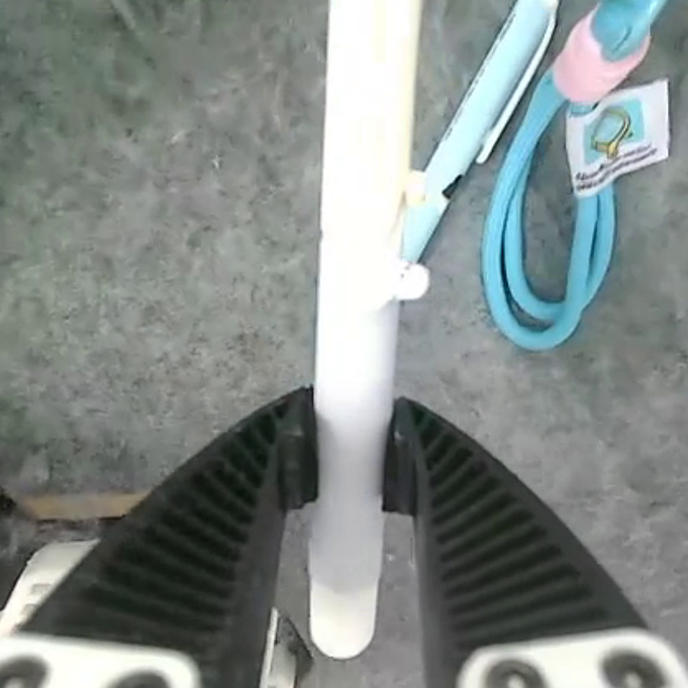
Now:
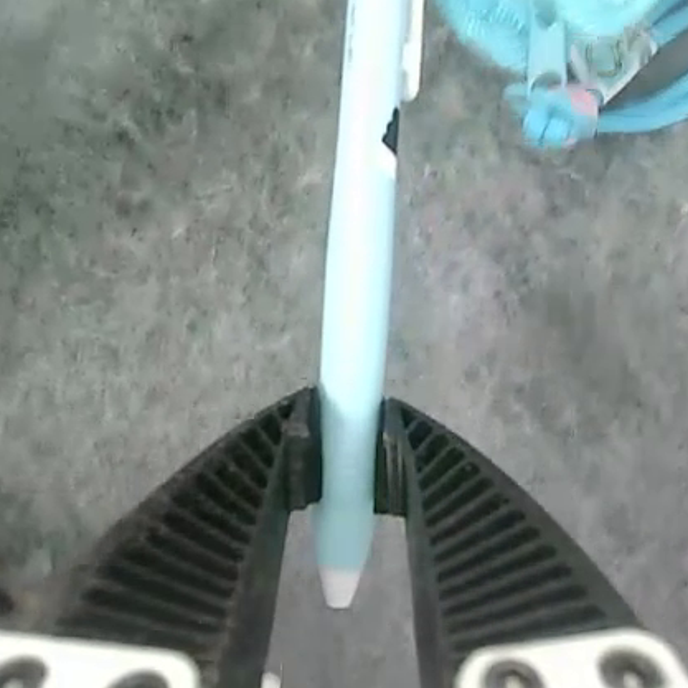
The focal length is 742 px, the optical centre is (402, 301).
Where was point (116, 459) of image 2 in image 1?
[112, 373]
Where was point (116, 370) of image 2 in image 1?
[111, 283]
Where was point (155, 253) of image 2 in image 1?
[153, 157]
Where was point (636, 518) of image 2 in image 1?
[662, 473]
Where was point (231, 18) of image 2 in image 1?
out of view
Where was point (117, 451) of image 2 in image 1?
[114, 365]
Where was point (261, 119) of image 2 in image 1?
[275, 5]
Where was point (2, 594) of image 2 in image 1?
out of view
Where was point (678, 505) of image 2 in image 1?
out of view
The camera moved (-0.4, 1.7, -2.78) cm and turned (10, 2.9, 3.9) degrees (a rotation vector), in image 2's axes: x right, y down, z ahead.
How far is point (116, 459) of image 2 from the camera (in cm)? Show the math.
In image 1: (112, 373)
Lens distortion: small
Without the rotation = (112, 373) rotated by (-10, -2.9, -3.9) degrees = (67, 533)
Shift in y = 533 - 459 = 74 px
Pixels from centre = 533 - 301 = 232 px
Depth = (focal length * move down - pixels from centre * move ahead) / shift = (742 * 1.7 - 232 * (-2.78)) / 74 = (1261.4 - (-644.96)) / 74 = 1906.36 / 74 = 25.8 cm
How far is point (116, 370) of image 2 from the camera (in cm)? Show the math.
In image 1: (111, 283)
Lens distortion: small
Without the rotation = (111, 283) rotated by (-10, -2.9, -3.9) degrees = (66, 436)
Shift in y = 436 - 370 = 66 px
Pixels from centre = 436 - 301 = 135 px
Depth = (focal length * move down - pixels from centre * move ahead) / shift = (742 * 1.7 - 135 * (-2.78)) / 66 = (1261.4 - (-375.3)) / 66 = 1636.7 / 66 = 24.8 cm
